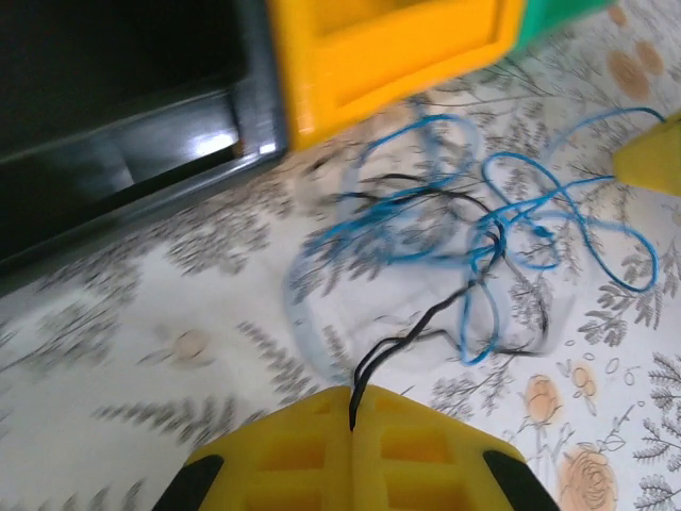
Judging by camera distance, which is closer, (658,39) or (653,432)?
(653,432)

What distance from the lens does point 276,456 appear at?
0.073 meters

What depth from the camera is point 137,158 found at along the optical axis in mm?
90

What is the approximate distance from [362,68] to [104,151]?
7.4cm

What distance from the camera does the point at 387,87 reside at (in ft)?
0.435

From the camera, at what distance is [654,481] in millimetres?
177

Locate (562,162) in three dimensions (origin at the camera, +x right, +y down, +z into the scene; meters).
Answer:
(0.115, -0.050, 0.218)

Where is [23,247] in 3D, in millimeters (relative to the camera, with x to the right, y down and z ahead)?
(-64, -2, 82)

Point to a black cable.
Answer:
(375, 357)

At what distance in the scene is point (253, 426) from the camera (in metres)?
0.073

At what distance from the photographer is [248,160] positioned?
4.26 inches

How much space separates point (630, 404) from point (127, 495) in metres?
0.202

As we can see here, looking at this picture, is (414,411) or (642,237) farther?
(642,237)

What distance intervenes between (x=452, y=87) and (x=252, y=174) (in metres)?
0.132

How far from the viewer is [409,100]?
0.186 metres

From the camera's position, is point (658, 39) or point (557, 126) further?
point (658, 39)

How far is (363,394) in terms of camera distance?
3.32 inches

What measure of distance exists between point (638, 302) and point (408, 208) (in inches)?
5.44
